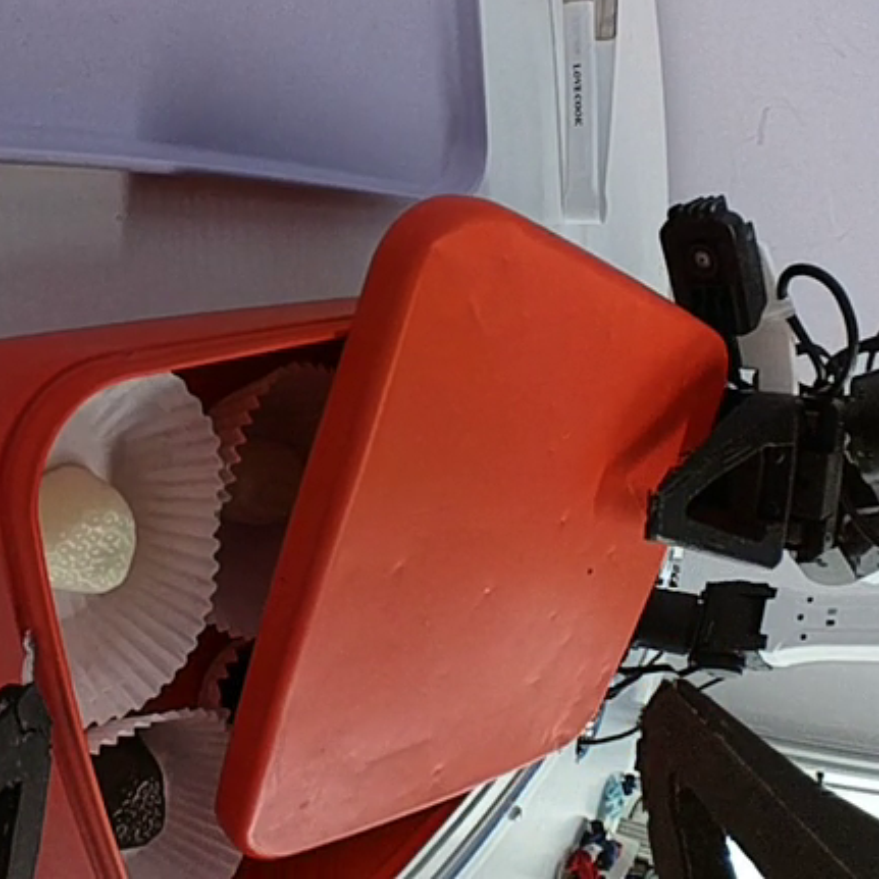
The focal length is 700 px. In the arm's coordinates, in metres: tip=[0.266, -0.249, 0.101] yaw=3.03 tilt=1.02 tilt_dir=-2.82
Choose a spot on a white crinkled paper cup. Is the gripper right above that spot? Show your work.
White crinkled paper cup: pixel (172, 461)
Spot straight below the gripper: (15, 585)
Error right in the picture: about 0.033 m
Error up in the picture: about 0.028 m
Picture right, in the arm's axes = (cos(yaw), sin(yaw)) = (cos(3.03), sin(3.03)) = (-0.994, 0.111)
Picture up, in the arm's axes = (-sin(yaw), cos(yaw)) = (-0.111, -0.994)
Move = error right * picture right + error up * picture up = 0.033 * (-0.994, 0.111) + 0.028 * (-0.111, -0.994) = (-0.036, -0.024) m
Target = tip + move = (0.266, -0.249) + (-0.036, -0.024) = (0.230, -0.273) m
Length of the move = sqrt((-0.036)^2 + (-0.024)^2) = 0.043 m
Lined up (within 0.02 m)? 0.043 >= 0.02, so no
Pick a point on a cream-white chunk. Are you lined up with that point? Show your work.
Cream-white chunk: pixel (90, 531)
Spot straight below the gripper: (15, 585)
Error right in the picture: about 0.011 m
Error up in the picture: about 0.015 m
Picture right, in the arm's axes = (cos(yaw), sin(yaw)) = (cos(3.03), sin(3.03)) = (-0.994, 0.111)
Picture up, in the arm's axes = (-sin(yaw), cos(yaw)) = (-0.111, -0.994)
Move = error right * picture right + error up * picture up = 0.011 * (-0.994, 0.111) + 0.015 * (-0.111, -0.994) = (-0.013, -0.014) m
Target = tip + move = (0.266, -0.249) + (-0.013, -0.014) = (0.253, -0.263) m
Length of the move = sqrt((-0.013)^2 + (-0.014)^2) = 0.019 m
Lined up (within 0.02 m)? 0.019 < 0.02, so yes
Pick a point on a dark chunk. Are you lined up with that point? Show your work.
Dark chunk: pixel (131, 794)
Spot straight below the gripper: (15, 585)
Error right in the picture: about 0.016 m
Error up in the picture: about -0.063 m
Picture right, in the arm's axes = (cos(yaw), sin(yaw)) = (cos(3.03), sin(3.03)) = (-0.994, 0.111)
Picture up, in the arm's axes = (-sin(yaw), cos(yaw)) = (-0.111, -0.994)
Move = error right * picture right + error up * picture up = 0.016 * (-0.994, 0.111) + (-0.063) * (-0.111, -0.994) = (-0.009, 0.064) m
Target = tip + move = (0.266, -0.249) + (-0.009, 0.064) = (0.257, -0.185) m
Length of the move = sqrt((-0.009)^2 + 0.064^2) = 0.065 m
Lined up (within 0.02 m)? 0.065 >= 0.02, so no
